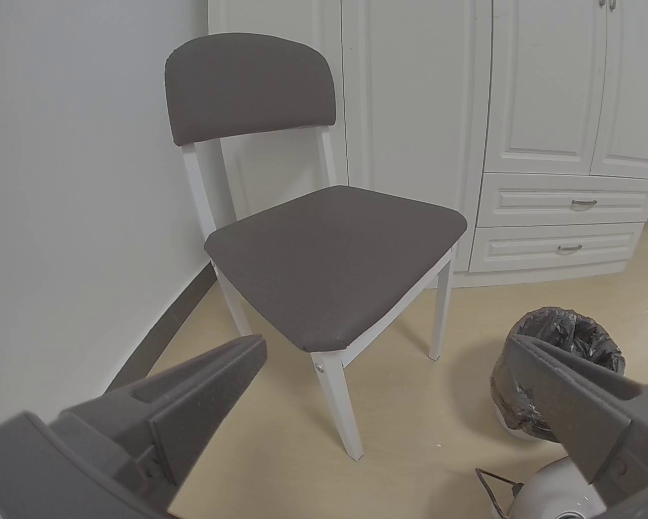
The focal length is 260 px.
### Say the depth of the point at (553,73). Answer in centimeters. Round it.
About 41 cm from the camera.

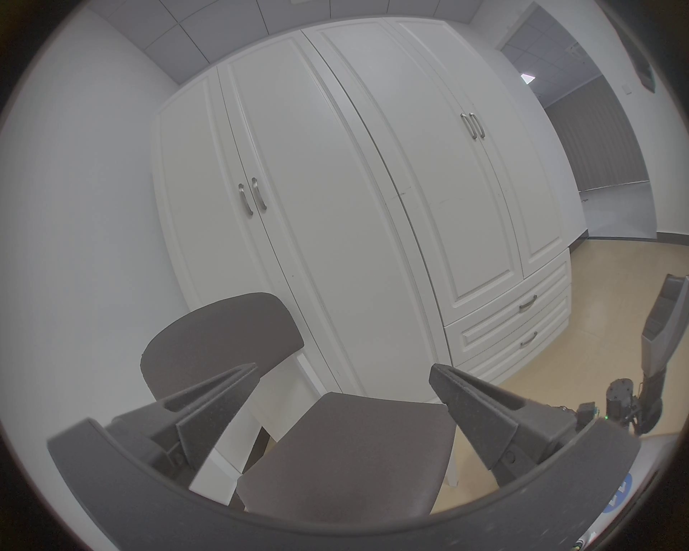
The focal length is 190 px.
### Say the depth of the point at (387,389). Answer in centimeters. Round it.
About 59 cm from the camera.

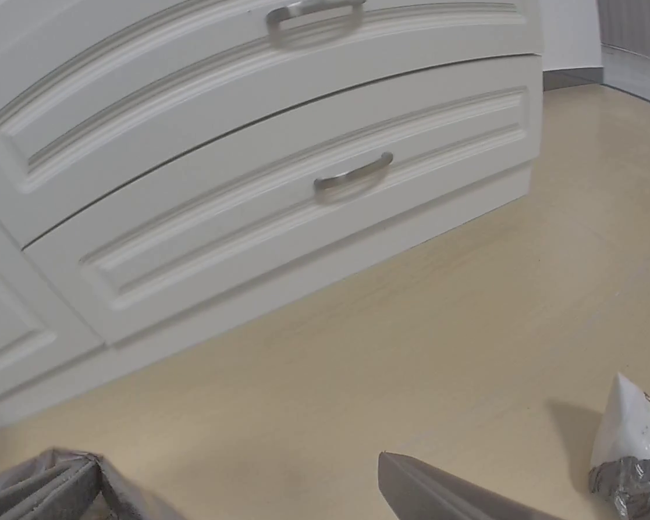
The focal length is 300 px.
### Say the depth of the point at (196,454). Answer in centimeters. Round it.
About 28 cm from the camera.

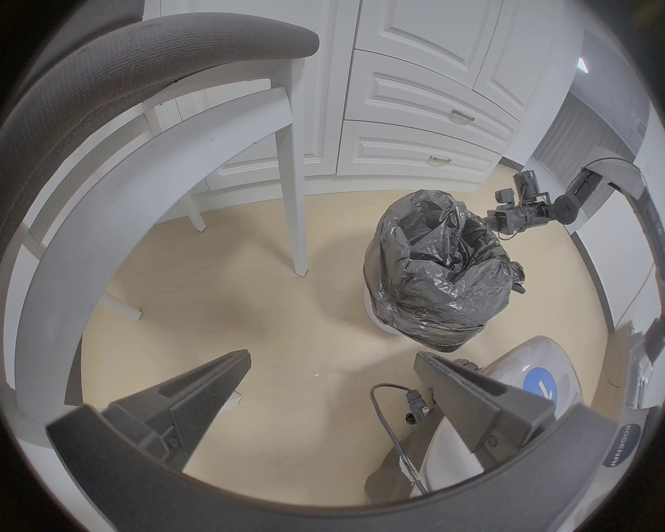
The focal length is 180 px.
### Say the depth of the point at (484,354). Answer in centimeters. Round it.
About 38 cm from the camera.

